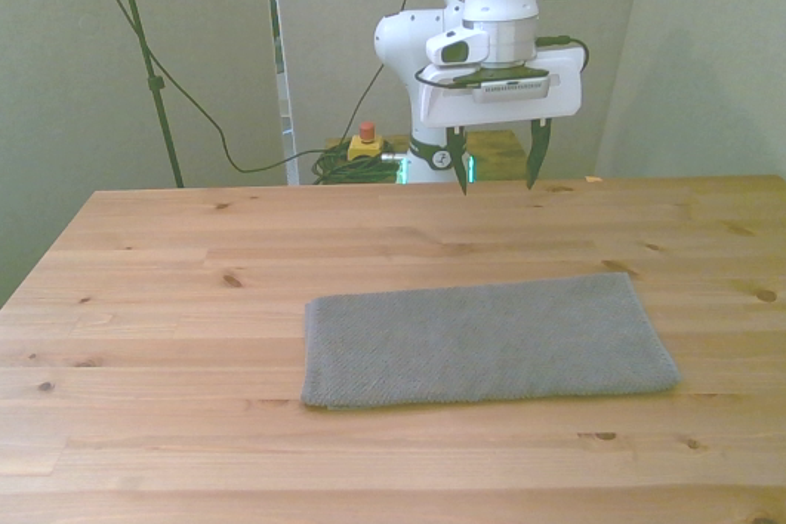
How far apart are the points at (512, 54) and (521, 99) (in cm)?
7.0
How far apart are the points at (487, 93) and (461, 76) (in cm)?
4.3
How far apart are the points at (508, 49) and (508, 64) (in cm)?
1.7
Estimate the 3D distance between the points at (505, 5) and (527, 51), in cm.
5.9
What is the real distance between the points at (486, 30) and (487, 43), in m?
0.015
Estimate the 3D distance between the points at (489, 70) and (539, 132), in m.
0.112
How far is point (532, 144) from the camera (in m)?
0.735
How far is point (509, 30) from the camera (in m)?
0.638
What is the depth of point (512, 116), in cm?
71.1
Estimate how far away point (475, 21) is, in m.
0.650
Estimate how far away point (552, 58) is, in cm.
67.9
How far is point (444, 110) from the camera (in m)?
0.707
